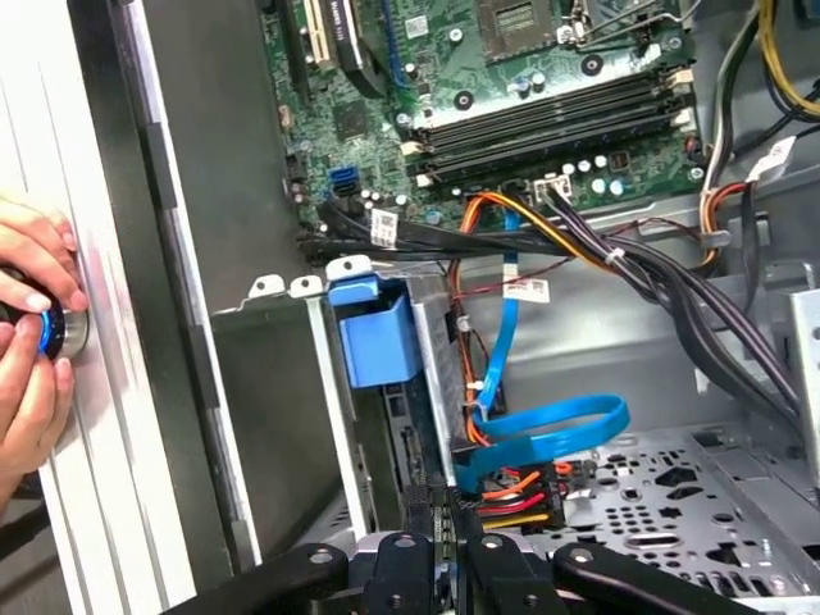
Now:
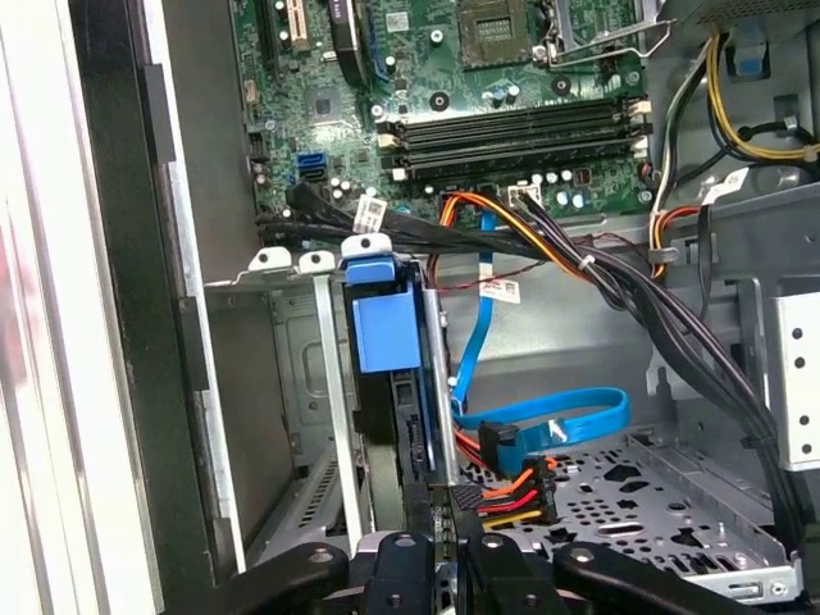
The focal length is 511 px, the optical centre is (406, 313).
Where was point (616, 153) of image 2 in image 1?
[657, 130]
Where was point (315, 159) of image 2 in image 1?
[347, 173]
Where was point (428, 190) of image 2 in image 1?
[455, 192]
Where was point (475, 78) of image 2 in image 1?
[499, 71]
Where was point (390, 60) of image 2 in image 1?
[409, 67]
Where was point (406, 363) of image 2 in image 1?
[394, 377]
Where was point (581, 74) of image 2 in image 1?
[614, 50]
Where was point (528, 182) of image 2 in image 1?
[557, 174]
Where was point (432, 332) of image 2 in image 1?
[423, 345]
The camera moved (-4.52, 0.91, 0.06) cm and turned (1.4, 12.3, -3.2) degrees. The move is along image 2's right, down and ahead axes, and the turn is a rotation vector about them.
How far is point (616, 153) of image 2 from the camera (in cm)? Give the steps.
Match in image 1: (657, 130)
Lens distortion: small
With the camera's turn undone = (657, 130) rotated by (-1.4, -12.3, 3.2) degrees = (539, 168)
Shift in x = 539 - 616 = -77 px
Pixels from centre = 539 - 406 = 133 px
Depth = (focal length · move right - pixels from centre · move ahead) / shift = (511 · (-4.52) - 133 · 0.06) / (-77) = (-2309.72 - 7.98) / (-77) = -2317.7 / (-77) = 30.1 cm
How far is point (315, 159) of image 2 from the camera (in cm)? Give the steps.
Match in image 1: (347, 173)
Lens distortion: small
With the camera's turn undone = (347, 173) rotated by (-1.4, -12.3, 3.2) degrees = (240, 174)
Shift in x = 240 - 315 = -75 px
Pixels from centre = 240 - 406 = -166 px
Depth = (focal length · move right - pixels from centre · move ahead) / shift = (511 · (-4.52) - (-166) · 0.06) / (-75) = (-2309.72 - (-9.96)) / (-75) = -2299.76 / (-75) = 30.7 cm
